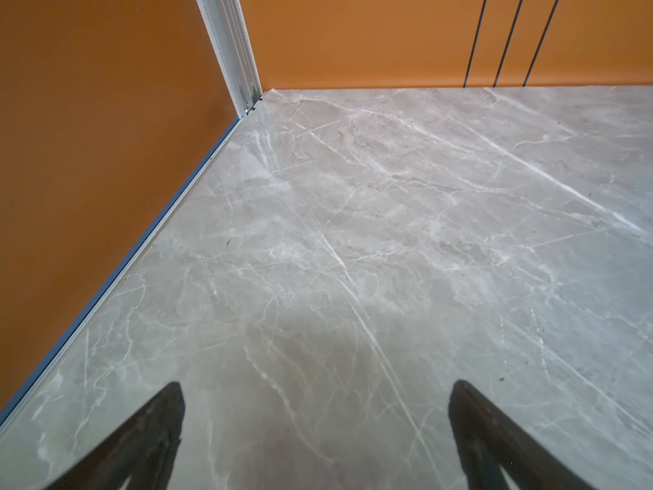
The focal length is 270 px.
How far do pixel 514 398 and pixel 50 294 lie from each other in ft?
1.216

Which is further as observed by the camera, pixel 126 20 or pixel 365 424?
pixel 126 20

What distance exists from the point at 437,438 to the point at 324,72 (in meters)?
0.448

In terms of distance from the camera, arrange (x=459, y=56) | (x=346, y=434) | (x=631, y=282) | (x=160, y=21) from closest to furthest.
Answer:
(x=346, y=434)
(x=631, y=282)
(x=160, y=21)
(x=459, y=56)

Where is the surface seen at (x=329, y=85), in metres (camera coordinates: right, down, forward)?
(0.004, -0.239, 0.435)

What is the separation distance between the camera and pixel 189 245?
0.253 metres

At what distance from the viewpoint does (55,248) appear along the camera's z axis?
248mm

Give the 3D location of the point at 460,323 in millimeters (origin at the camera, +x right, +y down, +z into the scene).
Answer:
(87, 48, 180)

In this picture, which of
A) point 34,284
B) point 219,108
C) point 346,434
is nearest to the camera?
point 346,434

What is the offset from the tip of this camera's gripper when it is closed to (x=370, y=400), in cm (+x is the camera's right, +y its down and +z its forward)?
(2.7, 3.5, 6.5)

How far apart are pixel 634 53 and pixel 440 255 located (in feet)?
1.204

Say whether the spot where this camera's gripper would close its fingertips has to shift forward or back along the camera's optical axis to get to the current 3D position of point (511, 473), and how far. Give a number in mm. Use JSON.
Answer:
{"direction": "back", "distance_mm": 26}

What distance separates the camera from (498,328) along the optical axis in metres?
0.176

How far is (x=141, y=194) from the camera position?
0.322 meters

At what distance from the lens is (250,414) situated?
16.4 centimetres

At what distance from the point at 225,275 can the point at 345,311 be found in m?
0.105

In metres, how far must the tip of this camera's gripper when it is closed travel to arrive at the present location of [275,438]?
0.084

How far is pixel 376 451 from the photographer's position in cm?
14.7

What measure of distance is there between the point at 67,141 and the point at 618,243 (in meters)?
0.459

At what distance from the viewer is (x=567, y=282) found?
18.8 centimetres

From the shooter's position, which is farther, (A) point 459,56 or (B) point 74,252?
(A) point 459,56

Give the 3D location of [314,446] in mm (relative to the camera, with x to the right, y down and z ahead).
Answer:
(-7, 103, 151)

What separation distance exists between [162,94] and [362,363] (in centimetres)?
36.7

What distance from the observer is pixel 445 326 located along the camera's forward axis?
0.593 ft

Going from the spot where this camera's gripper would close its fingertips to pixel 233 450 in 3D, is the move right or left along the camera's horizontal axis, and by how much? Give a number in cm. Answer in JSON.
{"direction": "left", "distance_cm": 5.1}

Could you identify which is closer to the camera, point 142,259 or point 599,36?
point 142,259

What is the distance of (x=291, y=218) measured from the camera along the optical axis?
0.258 metres
